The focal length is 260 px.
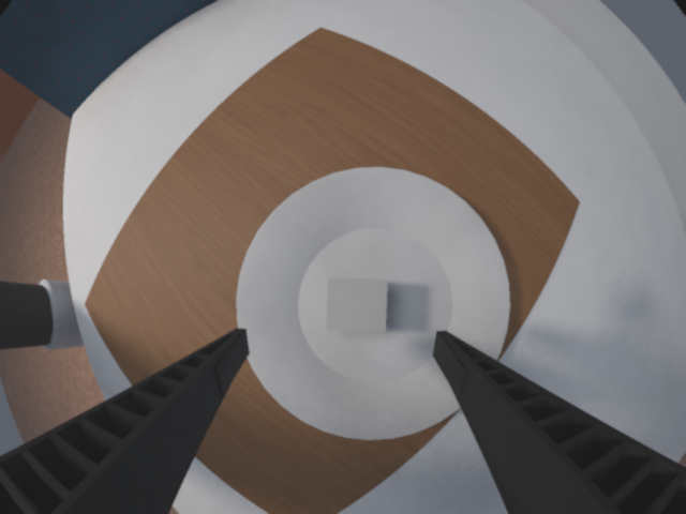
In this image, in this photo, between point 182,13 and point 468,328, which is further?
point 182,13

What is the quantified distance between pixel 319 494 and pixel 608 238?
34.8cm

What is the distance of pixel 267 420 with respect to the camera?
0.516ft

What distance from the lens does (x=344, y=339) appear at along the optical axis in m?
0.159

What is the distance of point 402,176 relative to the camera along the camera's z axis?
0.160 metres

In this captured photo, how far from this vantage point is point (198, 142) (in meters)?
0.191

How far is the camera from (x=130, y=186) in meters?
0.193

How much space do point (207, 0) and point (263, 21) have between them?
0.175 metres

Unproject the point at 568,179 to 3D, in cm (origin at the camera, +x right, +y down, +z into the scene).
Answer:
(21.0, -7.2, 17.1)

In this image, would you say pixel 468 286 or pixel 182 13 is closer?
pixel 468 286

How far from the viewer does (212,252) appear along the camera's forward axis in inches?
6.92

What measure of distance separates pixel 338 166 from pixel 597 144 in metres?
0.300

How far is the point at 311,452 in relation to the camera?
15.2cm

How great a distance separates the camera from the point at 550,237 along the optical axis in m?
0.163

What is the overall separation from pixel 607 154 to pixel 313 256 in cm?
34.5

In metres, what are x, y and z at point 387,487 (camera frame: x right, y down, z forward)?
(0.035, 0.181, 0.146)

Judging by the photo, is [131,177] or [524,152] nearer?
[524,152]
